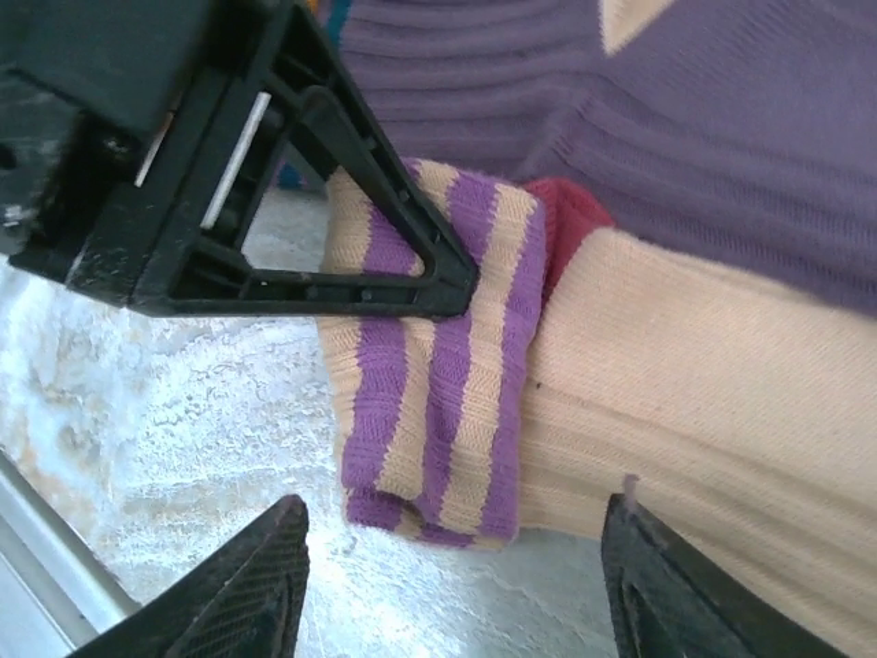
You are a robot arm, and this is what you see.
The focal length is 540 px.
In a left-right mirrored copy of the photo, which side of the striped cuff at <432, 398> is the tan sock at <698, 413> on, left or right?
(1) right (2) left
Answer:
2
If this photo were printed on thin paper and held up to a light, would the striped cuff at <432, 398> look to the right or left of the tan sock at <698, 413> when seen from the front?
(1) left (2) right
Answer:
1
